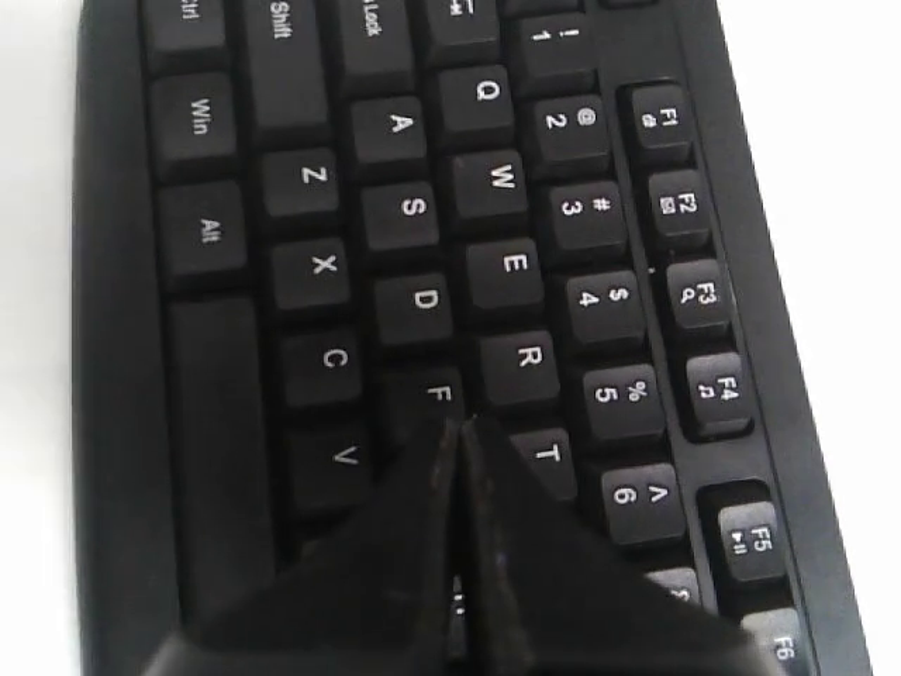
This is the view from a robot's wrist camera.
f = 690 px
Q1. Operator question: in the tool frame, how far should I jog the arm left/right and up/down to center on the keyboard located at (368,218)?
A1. Go 1.7 cm to the left and 4.2 cm up.

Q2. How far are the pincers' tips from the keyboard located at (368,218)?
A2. My estimate: 5.8 cm.

